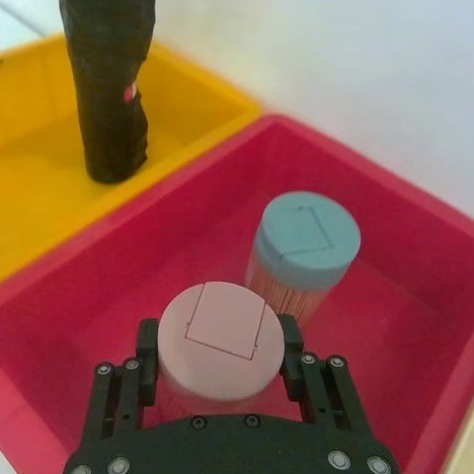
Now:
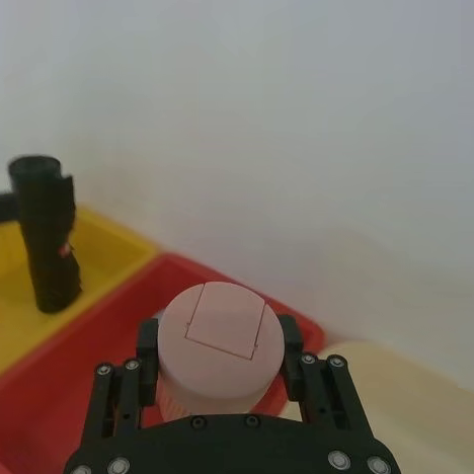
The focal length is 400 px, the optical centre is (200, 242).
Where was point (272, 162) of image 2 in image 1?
out of view
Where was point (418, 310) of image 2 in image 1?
out of view
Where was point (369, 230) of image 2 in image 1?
out of view
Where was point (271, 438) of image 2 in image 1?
on the gripper
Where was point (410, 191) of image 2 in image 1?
out of view
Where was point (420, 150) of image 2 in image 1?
out of view
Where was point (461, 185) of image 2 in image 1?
out of view
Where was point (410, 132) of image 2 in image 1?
out of view
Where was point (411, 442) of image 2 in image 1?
out of view
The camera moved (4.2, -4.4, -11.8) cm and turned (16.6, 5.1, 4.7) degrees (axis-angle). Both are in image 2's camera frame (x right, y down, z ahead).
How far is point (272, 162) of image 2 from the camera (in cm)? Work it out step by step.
Same point in image 1: out of view, so can't triangulate
Estimated depth ≈ 33.0 cm
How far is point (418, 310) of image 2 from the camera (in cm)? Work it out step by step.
Same point in image 1: out of view, so can't triangulate
Estimated depth ≈ 30.7 cm
